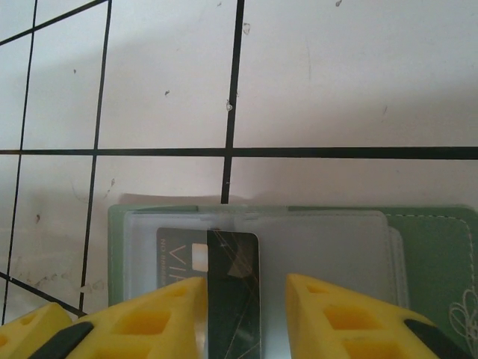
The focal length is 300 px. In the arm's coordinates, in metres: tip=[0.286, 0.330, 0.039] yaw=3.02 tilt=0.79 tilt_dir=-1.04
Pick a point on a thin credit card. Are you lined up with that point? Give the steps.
Thin credit card: pixel (222, 257)
Where the gripper would land if lowered straight down: (277, 279)
Offset right in the image: about -0.024 m
Offset up in the image: about 0.008 m
Image right, in the arm's axes = (cos(yaw), sin(yaw)) = (cos(3.02), sin(3.02)) = (-0.993, 0.121)
Image up, in the arm's axes = (-sin(yaw), cos(yaw)) = (-0.121, -0.993)
Move = offset right * image right + offset up * image up = -0.024 * (-0.993, 0.121) + 0.008 * (-0.121, -0.993) = (0.023, -0.011) m
Target = tip + move = (0.286, 0.330) + (0.023, -0.011) = (0.309, 0.319) m
Length of the move = sqrt(0.023^2 + (-0.011)^2) = 0.025 m
Lined up (within 0.02 m)? 0.025 >= 0.02, so no
